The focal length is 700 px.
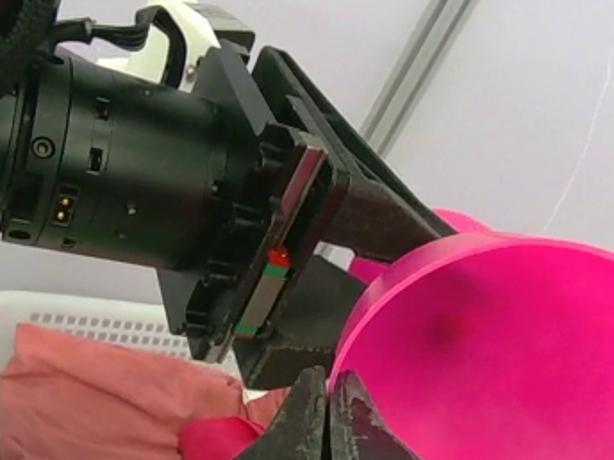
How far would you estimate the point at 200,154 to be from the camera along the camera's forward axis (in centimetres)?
20.6

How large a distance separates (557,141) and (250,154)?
506 mm

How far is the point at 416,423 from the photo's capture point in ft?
0.617

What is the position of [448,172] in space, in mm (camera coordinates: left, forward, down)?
(-146, 721, -59)

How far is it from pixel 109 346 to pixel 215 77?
44.9 centimetres

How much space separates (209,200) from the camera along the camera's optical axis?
0.677 ft

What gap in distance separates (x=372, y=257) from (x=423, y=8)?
0.564 metres

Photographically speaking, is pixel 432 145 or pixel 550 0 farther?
pixel 432 145

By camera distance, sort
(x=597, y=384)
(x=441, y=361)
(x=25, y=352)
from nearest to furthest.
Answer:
1. (x=597, y=384)
2. (x=441, y=361)
3. (x=25, y=352)

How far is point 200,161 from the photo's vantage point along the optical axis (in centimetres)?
20.5

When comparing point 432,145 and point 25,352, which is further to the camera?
point 432,145

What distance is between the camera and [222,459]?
0.574 m

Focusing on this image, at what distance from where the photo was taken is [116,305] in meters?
0.640

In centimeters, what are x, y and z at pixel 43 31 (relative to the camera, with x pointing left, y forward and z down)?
(6.2, 17.2, -4.7)

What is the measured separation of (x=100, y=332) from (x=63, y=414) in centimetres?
8.9

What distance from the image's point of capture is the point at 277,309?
20.6 centimetres

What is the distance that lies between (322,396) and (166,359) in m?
0.562

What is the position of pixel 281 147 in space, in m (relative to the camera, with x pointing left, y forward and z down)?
(0.007, 0.191, -0.022)

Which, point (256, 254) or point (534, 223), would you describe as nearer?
point (256, 254)

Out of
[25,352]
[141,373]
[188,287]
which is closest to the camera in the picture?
[188,287]

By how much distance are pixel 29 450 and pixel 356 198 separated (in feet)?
1.415

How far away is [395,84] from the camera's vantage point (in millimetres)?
747

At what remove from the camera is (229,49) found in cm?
24.4
